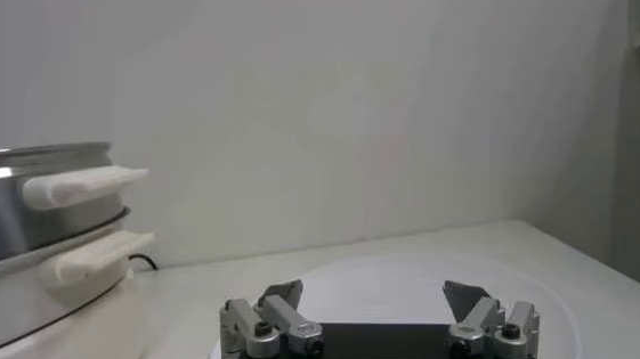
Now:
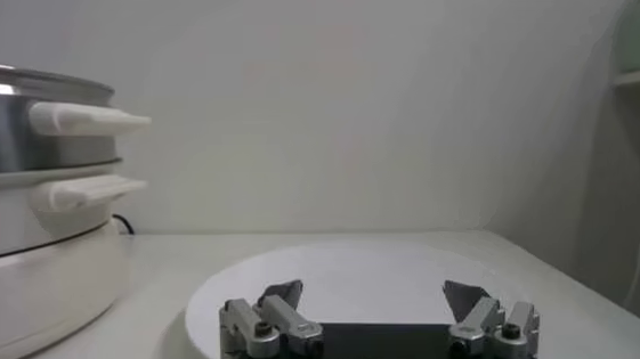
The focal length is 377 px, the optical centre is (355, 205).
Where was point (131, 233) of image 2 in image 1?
[155, 268]
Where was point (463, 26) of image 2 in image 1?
[463, 11]
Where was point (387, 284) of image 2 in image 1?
[413, 302]
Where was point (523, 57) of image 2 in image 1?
[531, 33]
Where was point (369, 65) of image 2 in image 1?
[368, 67]
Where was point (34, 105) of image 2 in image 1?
[26, 184]
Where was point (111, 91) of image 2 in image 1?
[107, 146]
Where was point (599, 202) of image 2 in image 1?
[632, 174]
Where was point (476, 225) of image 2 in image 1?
[501, 215]
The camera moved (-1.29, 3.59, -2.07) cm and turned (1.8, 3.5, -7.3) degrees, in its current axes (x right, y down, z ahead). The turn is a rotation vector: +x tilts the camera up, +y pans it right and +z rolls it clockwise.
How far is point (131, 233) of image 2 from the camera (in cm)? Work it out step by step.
Match in image 1: (155, 268)
Lens distortion: small
With the camera's turn undone = (155, 268) rotated by (-1.8, -3.5, 7.3) degrees = (116, 254)
Parallax in y = 254 - 233 = 21 px
Pixels from centre = 254 - 205 = 49 px
Depth = (focal length * move down - pixels from centre * move ahead) / parallax = (377 * 3.59 - 49 * (-2.07)) / 21 = (1353.43 - (-101.43)) / 21 = 1454.86 / 21 = 69.3 cm
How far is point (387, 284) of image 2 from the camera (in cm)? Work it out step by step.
Match in image 1: (413, 302)
Lens distortion: small
With the camera's turn undone = (413, 302) rotated by (-1.8, -3.5, 7.3) degrees = (377, 319)
Parallax in y = 319 - 284 = 35 px
Pixels from centre = 319 - 205 = 114 px
Depth = (focal length * move down - pixels from centre * move ahead) / parallax = (377 * 3.59 - 114 * (-2.07)) / 35 = (1353.43 - (-235.98)) / 35 = 1589.41 / 35 = 45.4 cm
